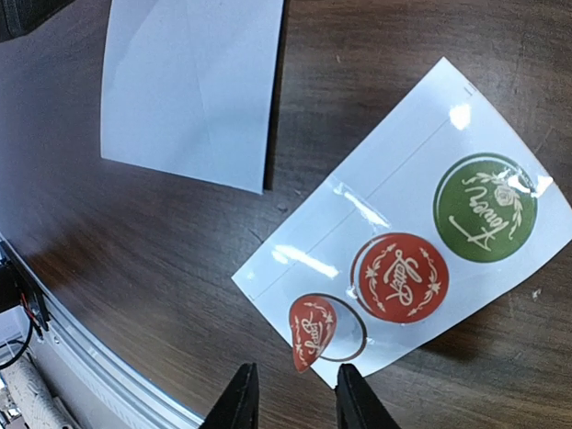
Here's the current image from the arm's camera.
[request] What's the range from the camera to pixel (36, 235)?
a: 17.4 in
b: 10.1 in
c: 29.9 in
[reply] b: 10.1 in
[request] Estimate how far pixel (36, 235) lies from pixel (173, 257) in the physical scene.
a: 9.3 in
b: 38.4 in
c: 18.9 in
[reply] a: 9.3 in
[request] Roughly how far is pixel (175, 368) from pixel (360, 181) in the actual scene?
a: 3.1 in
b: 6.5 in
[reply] b: 6.5 in
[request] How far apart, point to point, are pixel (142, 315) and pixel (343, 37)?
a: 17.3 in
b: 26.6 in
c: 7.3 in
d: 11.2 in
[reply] c: 7.3 in
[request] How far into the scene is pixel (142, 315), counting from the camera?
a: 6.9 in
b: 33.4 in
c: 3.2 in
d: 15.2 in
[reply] a: 6.9 in
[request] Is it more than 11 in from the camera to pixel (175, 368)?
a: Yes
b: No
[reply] b: No
